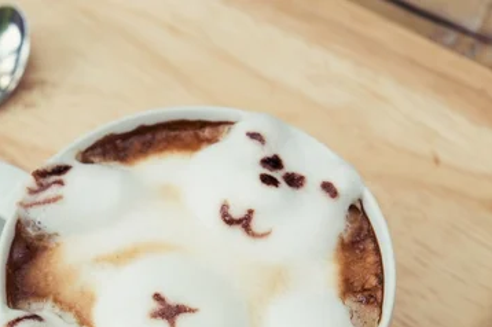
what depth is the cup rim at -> 33.5 cm
